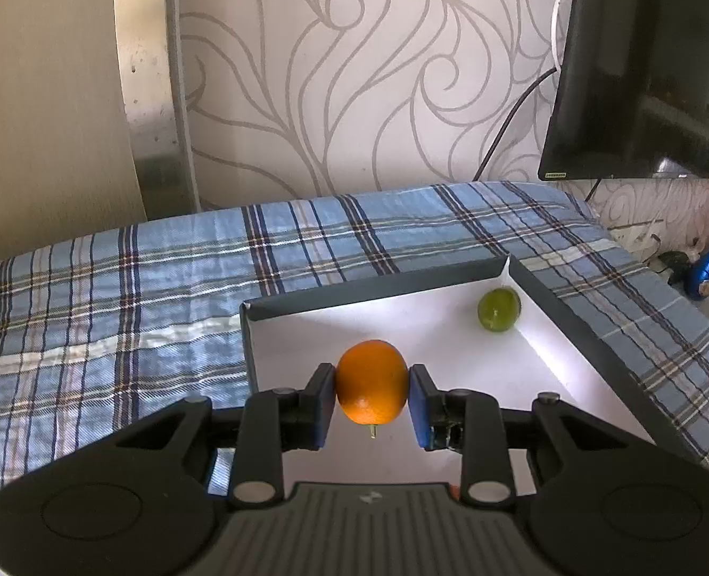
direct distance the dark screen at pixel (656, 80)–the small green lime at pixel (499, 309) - 55.6 centimetres
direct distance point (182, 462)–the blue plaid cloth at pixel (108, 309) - 23.4 centimetres
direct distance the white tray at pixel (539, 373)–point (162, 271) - 26.9 centimetres
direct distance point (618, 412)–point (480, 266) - 12.4 centimetres
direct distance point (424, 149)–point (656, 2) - 45.3 centimetres
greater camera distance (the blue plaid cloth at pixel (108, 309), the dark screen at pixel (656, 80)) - the dark screen
